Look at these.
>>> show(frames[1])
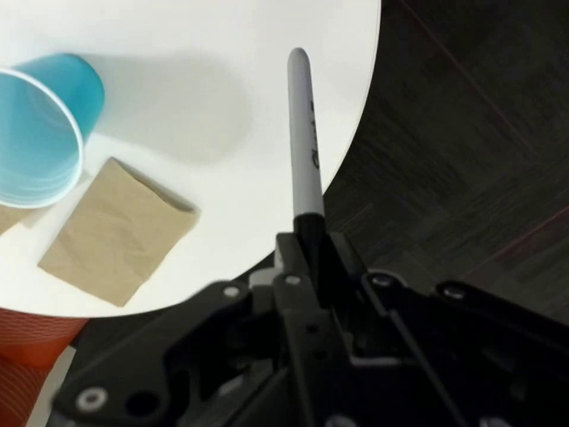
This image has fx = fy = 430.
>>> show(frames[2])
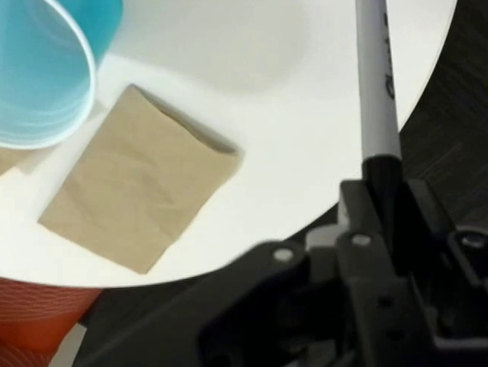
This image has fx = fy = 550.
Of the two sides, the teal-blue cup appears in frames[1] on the left.
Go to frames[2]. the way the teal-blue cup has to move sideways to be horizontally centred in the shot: right.
